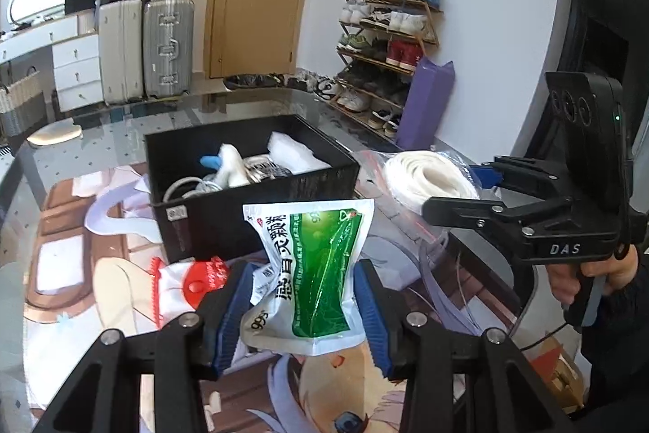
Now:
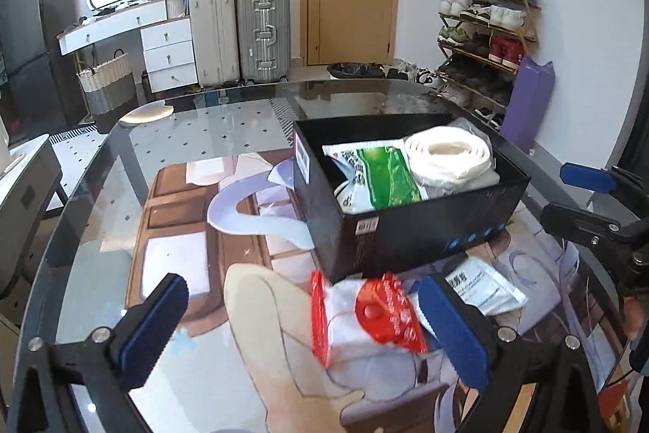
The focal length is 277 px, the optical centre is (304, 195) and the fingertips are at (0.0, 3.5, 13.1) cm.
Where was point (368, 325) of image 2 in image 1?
[191, 297]
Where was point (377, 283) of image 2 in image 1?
[202, 264]
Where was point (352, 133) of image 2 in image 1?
[198, 140]
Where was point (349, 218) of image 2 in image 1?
[158, 206]
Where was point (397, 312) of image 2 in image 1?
[216, 287]
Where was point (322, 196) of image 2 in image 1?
[152, 194]
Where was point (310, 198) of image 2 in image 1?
[152, 197]
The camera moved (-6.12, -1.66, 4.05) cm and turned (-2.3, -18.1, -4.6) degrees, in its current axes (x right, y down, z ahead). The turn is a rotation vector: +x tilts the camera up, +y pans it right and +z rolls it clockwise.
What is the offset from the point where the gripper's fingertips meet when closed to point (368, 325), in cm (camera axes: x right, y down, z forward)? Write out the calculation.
Match in image 1: (191, 297)
Lens distortion: too large to triangulate
Depth by eye ≈ 14.1 cm
Right of the camera ≈ 3.6 cm
Down from the camera ≈ 7.3 cm
From the fingertips = (right, down, depth) - fingertips = (3.6, 7.3, 14.1) - (0.0, 3.5, 13.1) = (3.6, 3.8, 1.0) cm
Would closing now pinch that exact spot? no
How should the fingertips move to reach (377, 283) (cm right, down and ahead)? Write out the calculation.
Match in image 1: (202, 264)
Lens distortion: too large to triangulate
Depth by eye ≈ 16.2 cm
Right of the camera ≈ 4.5 cm
Down from the camera ≈ 5.5 cm
From the fingertips = (right, down, depth) - fingertips = (4.5, 5.5, 16.2) - (0.0, 3.5, 13.1) = (4.5, 2.0, 3.1) cm
Would closing now pinch that exact spot? no
